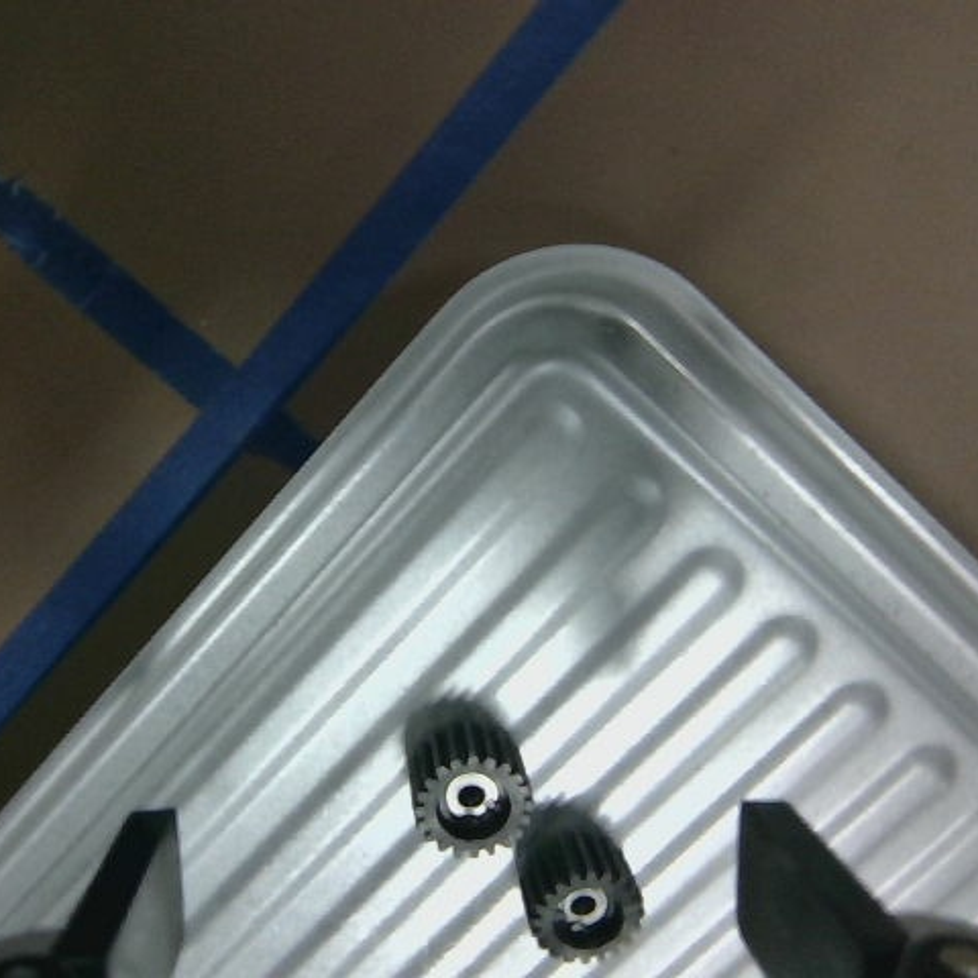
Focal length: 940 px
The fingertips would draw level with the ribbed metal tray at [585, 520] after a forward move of 1.2 centimetres.
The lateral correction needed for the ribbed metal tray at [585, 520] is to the right.
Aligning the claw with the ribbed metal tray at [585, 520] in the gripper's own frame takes 2.4 centimetres right and 5.2 centimetres up.
